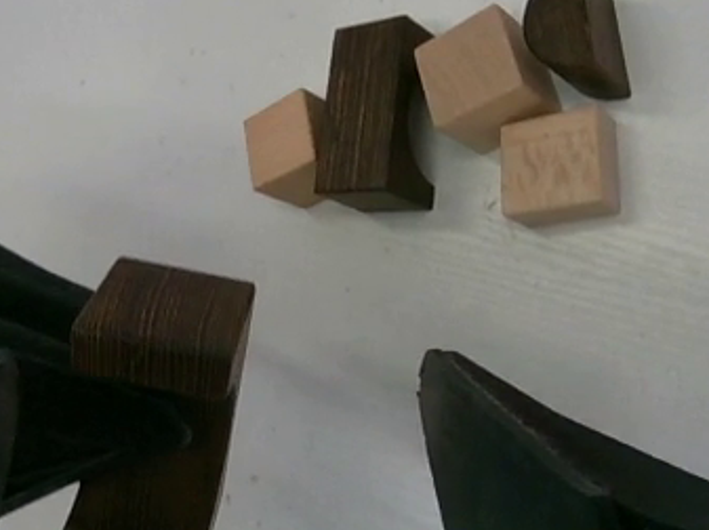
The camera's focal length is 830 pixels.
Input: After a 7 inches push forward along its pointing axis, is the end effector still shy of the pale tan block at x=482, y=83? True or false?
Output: false
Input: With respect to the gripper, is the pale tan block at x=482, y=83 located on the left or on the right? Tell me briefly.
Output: Measured against the claw, the pale tan block at x=482, y=83 lies right.
